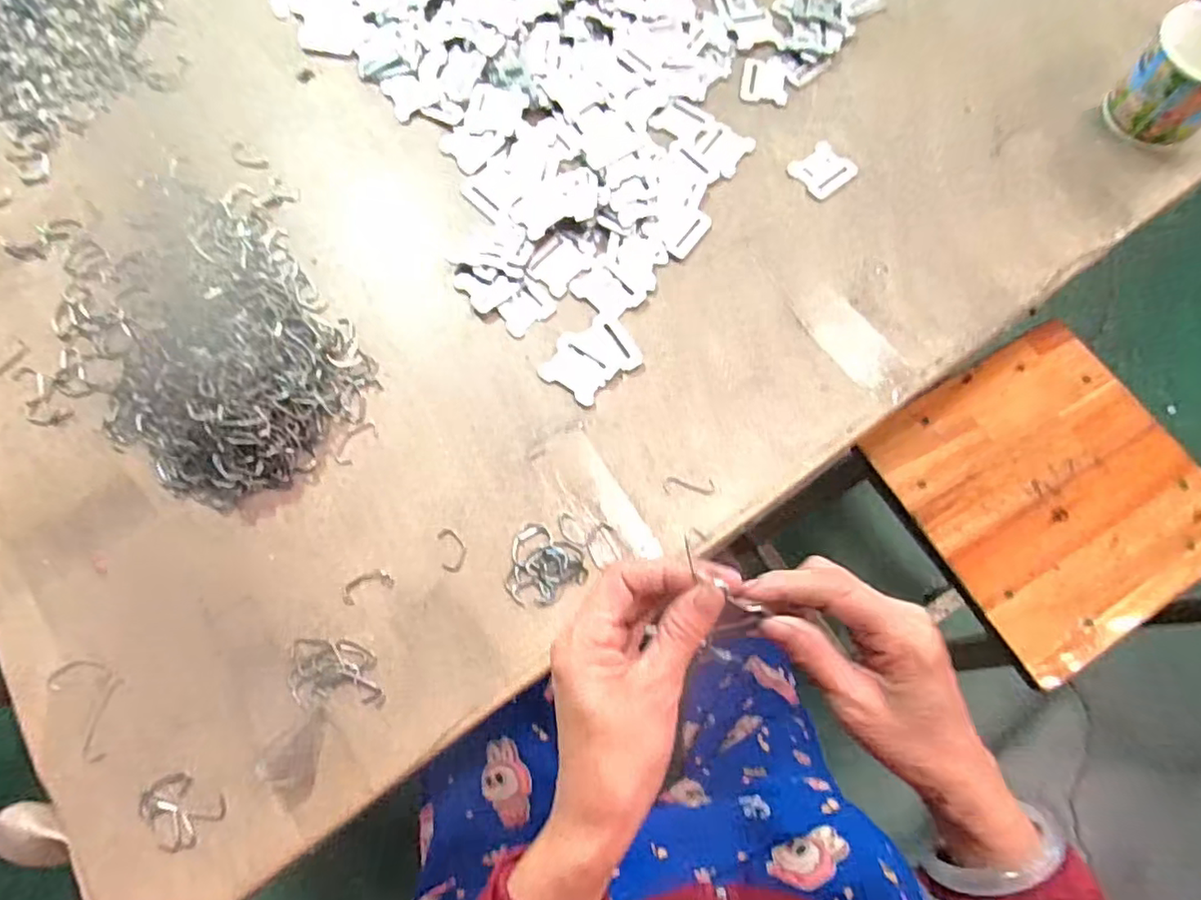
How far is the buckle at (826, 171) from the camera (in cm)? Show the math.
Opposite edges: (806, 192), (849, 159)
Physical span ≈ 4.9 cm
Span in pixels = √((849 - 806)² + (192 - 159)²) = 54 px
Focal length ≈ 610 px
Distance from the camera = focal length × physical span / span in pixels = 610 × 4.9 / 54 = 55.4 cm
